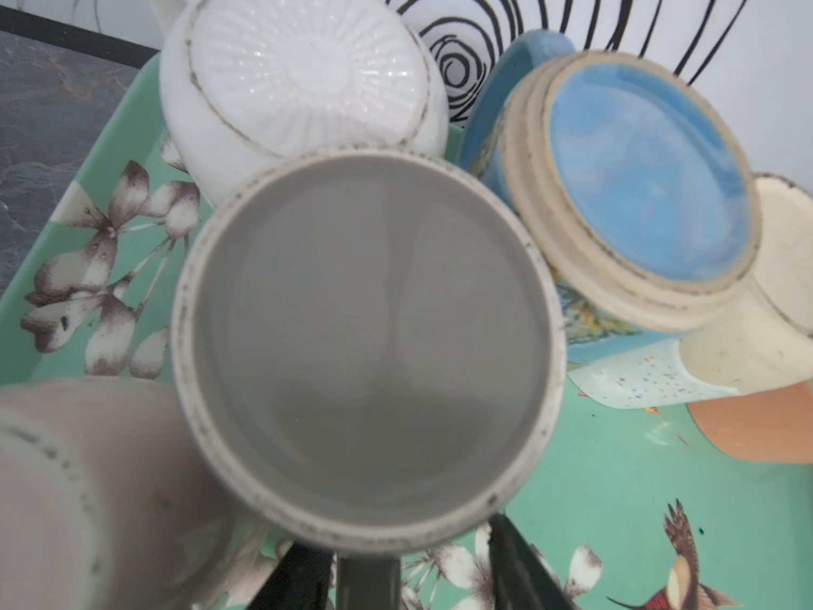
Please report the left/right offset of the green tray located at column 736, row 499 from the gripper.
Answer: From here, 19.3 centimetres right.
I need the approach-axis distance from the fingertips to the green tray located at column 736, row 499.
Answer: That'd be 8.3 centimetres.
